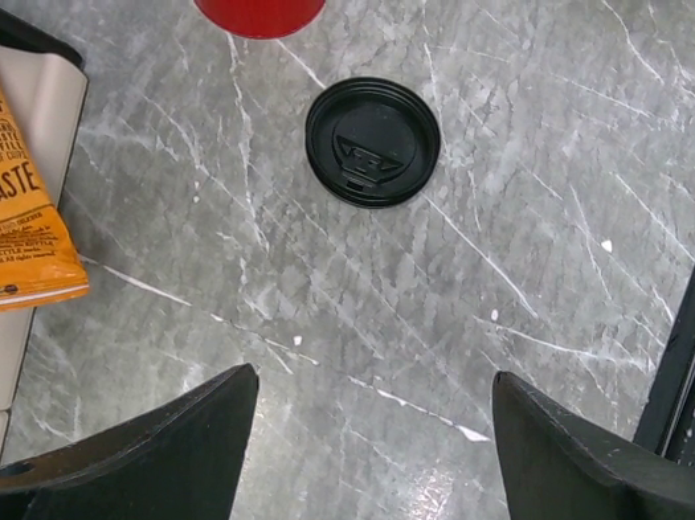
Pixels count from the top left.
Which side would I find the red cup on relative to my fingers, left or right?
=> left
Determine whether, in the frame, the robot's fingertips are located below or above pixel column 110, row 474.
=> above
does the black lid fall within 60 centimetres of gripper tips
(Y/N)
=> Y
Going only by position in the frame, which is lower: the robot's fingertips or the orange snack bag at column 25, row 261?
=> the robot's fingertips
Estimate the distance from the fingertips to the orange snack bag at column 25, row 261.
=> approx. 24.4 centimetres
